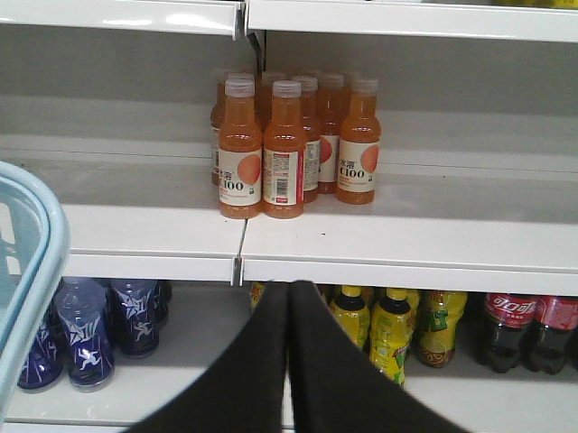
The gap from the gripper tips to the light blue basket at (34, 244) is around 20.7 cm.
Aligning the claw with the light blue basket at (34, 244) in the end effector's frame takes 14.6 cm left and 4.7 cm down.
